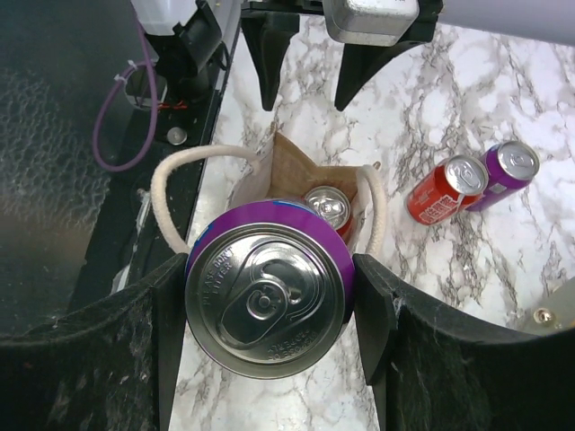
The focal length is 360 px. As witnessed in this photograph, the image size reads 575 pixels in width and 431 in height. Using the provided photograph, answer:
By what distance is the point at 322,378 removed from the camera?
17.57 inches

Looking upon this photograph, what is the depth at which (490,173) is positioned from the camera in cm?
44.4

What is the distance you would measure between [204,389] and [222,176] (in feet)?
0.942

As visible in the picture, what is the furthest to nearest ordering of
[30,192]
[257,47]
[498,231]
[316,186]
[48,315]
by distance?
[498,231] → [30,192] → [48,315] → [316,186] → [257,47]

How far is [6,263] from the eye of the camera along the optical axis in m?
0.460

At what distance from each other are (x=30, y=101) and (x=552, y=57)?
90.4 cm

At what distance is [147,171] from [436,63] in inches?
20.58

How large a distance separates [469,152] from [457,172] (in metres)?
0.178

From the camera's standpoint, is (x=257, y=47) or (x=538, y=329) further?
(x=538, y=329)

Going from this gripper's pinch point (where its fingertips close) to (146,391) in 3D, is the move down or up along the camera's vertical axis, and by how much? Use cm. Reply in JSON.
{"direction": "down", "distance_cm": 2.8}

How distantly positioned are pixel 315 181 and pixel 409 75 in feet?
1.128

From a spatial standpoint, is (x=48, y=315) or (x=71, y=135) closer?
(x=48, y=315)

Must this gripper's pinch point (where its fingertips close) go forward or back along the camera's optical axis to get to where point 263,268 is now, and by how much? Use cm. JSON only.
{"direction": "back", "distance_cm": 3.0}

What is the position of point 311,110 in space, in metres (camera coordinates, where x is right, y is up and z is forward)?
(0.036, 0.172, 0.571)

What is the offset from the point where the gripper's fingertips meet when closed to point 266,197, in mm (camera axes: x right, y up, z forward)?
(-26, 47, 363)

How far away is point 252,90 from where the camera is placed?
0.576 metres

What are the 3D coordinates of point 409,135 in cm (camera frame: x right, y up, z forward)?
(19.4, 13.3, 57.1)

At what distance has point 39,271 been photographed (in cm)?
46.0

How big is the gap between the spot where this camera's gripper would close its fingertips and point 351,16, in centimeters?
12.2

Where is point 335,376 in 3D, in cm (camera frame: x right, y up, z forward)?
(5.9, -20.3, 44.8)

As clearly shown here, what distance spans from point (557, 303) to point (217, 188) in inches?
18.71

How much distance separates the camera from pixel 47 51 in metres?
0.568

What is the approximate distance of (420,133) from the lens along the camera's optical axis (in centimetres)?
57.3

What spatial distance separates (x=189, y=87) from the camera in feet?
1.700

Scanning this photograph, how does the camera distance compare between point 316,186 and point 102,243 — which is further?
point 102,243

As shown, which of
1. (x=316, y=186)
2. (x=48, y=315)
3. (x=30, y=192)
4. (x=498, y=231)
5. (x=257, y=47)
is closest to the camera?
(x=257, y=47)

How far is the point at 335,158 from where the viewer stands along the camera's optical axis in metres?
0.547
